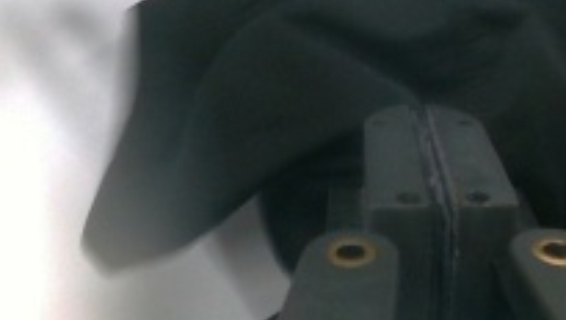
What depth would a depth sensor at the camera report for pixel (200, 285)? [millimeters]

192

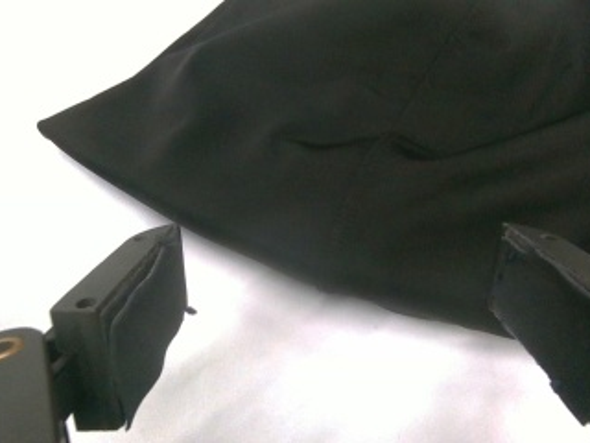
What depth would a depth sensor at the camera report for pixel (329, 161)? [millimeters]

147

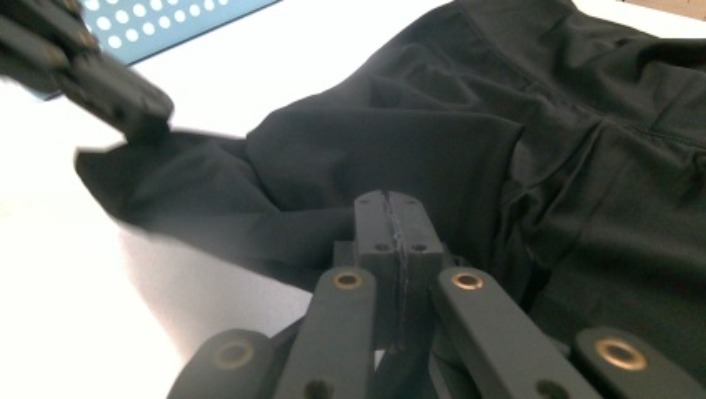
What depth would a depth sensor at the camera report for pixel (30, 243)? [millimeters]

206

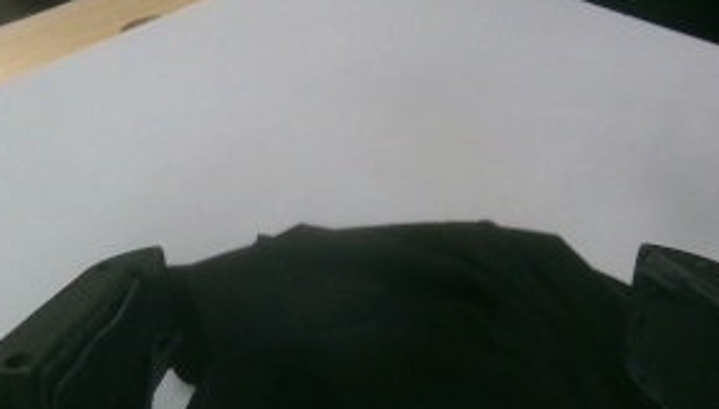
What depth would a depth sensor at the camera report for pixel (445, 309)? [millimeters]

174

